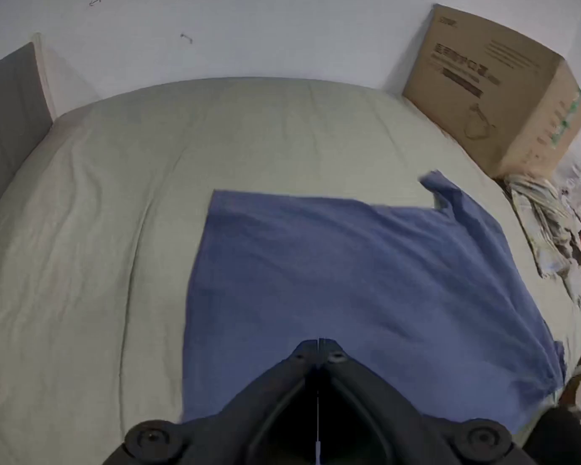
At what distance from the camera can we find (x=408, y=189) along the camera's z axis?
0.439m

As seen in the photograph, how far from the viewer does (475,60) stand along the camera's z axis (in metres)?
0.517

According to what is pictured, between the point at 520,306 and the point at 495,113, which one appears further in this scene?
the point at 495,113

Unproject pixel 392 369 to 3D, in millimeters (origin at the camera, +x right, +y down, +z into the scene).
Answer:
(113, 157, 226)

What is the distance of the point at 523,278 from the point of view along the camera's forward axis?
33.7 cm

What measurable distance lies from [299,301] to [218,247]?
12.6 centimetres

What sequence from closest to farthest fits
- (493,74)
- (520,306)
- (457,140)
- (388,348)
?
(388,348) < (520,306) < (493,74) < (457,140)

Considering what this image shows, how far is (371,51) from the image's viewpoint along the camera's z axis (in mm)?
752

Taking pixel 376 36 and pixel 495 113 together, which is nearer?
pixel 495 113

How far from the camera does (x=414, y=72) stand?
0.819 meters

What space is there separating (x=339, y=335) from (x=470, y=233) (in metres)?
0.345

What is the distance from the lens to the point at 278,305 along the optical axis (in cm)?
26.7

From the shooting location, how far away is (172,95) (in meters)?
0.616

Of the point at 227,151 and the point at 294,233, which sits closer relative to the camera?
the point at 294,233

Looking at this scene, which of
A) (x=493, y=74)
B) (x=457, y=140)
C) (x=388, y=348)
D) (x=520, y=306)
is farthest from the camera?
(x=457, y=140)

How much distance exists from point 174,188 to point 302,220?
0.714 feet

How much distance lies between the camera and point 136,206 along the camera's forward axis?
1.095ft

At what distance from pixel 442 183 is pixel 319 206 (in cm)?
31.2

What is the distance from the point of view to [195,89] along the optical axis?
649mm

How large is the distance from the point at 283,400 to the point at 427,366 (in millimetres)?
259

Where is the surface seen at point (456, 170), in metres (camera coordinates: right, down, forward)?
(0.449, -0.177, 0.537)

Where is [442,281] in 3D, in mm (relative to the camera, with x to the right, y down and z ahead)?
(230, 74, 309)

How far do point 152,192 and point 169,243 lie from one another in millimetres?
116
